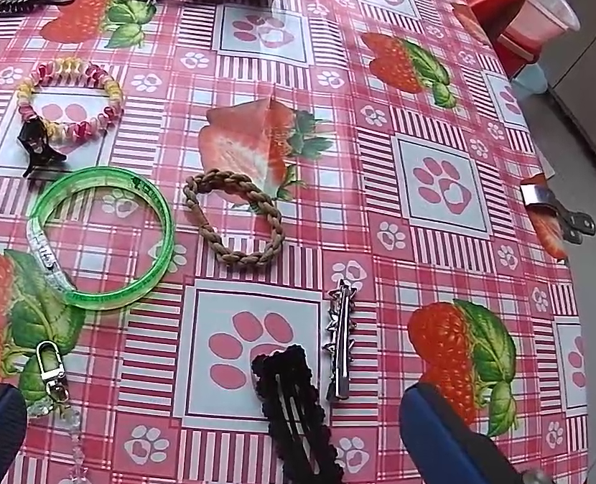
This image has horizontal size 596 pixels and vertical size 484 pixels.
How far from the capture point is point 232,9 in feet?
1.06

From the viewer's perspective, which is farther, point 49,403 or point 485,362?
point 485,362

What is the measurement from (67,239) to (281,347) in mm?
122

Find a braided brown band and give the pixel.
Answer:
(233, 220)

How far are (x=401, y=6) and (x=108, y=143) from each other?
334 millimetres

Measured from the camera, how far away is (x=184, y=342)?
0.20 metres

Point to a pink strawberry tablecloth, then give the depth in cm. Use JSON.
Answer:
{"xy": [438, 116], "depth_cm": 32.8}

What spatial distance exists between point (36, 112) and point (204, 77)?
0.11 meters

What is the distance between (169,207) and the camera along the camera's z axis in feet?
0.75

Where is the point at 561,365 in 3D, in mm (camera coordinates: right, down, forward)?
(193, 83, 266)

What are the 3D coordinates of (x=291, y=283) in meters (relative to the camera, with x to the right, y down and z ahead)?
(-0.003, 0.021, 0.230)

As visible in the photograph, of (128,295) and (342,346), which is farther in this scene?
(342,346)

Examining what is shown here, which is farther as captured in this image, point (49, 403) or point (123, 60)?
point (123, 60)

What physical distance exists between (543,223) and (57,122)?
36.1 cm

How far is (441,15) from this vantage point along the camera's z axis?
418mm

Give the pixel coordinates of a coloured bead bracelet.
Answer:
(70,103)

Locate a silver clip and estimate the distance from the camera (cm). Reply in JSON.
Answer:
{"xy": [341, 341], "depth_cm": 21.6}

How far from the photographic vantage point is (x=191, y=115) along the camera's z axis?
26.1 cm

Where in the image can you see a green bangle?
[103,238]

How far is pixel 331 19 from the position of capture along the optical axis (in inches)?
13.69

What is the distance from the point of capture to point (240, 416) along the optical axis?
0.629ft

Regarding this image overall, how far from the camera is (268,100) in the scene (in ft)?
0.93

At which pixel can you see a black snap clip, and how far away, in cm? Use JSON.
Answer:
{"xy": [301, 431], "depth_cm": 19.5}
